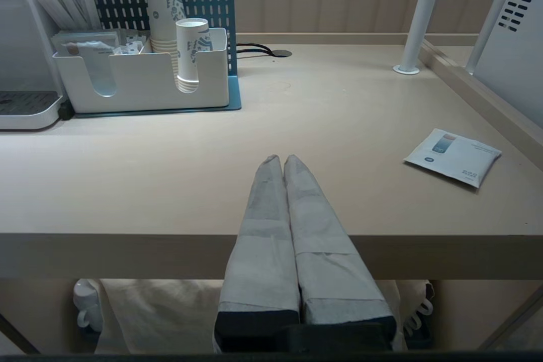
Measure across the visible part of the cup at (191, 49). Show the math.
Physical size ≈ 5.9 cm
Endpoints: (177, 50), (213, 48)
Apparent size = √((213 − 177)² + (50 − 48)²) = 36 px
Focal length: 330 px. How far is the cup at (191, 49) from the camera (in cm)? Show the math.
Depth = focal length × physical size / apparent size = 330 × 5.9 / 36 = 54.1 cm
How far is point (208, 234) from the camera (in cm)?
37.3
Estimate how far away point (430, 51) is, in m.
0.771
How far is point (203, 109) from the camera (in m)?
0.605
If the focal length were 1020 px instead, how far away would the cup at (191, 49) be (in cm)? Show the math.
Depth = focal length × physical size / apparent size = 1020 × 5.9 / 36 = 167.2 cm
